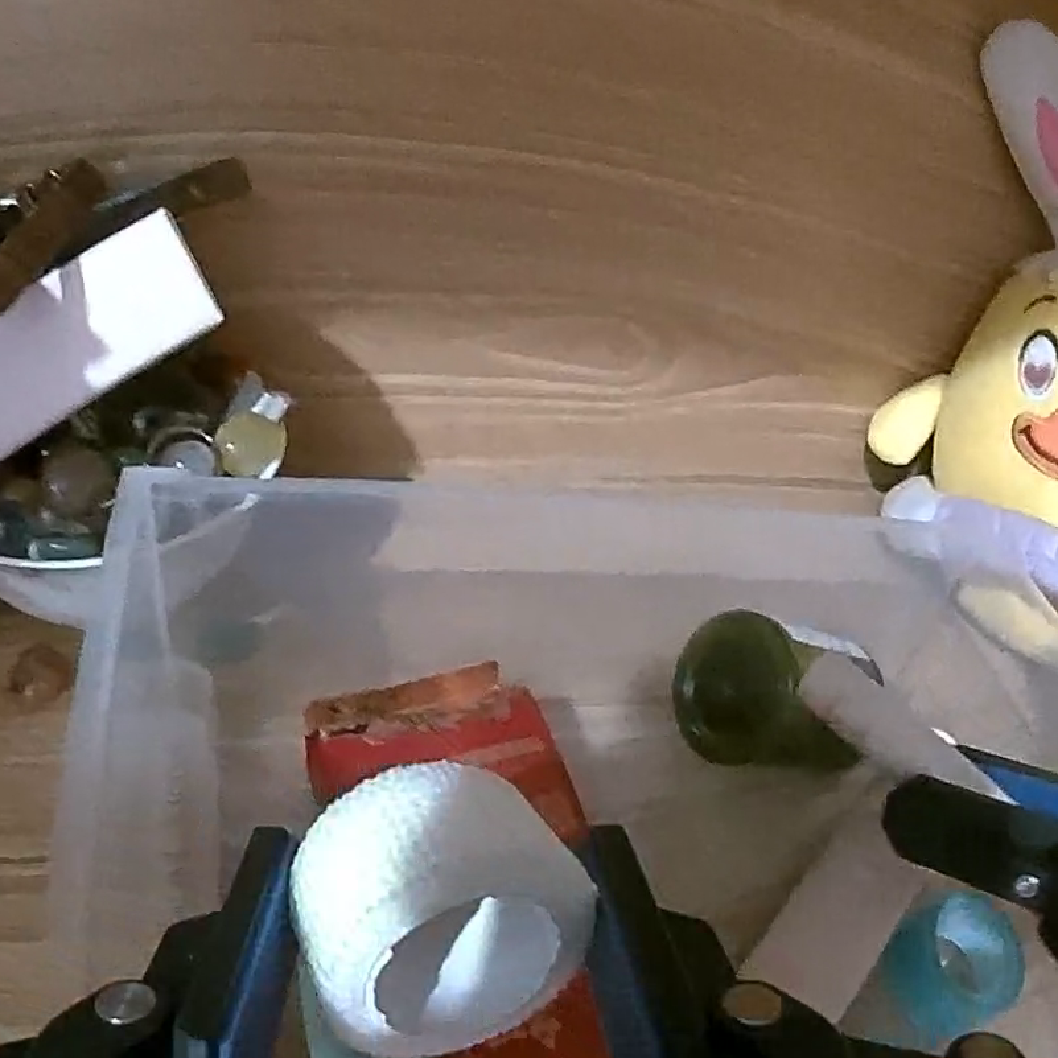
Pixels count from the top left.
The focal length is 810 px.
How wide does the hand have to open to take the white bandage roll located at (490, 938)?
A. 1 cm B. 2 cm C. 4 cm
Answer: C
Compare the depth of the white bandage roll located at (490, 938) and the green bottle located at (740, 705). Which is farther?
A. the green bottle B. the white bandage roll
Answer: A
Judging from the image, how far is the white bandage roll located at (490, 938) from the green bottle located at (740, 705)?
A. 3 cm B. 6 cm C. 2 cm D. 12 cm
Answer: D
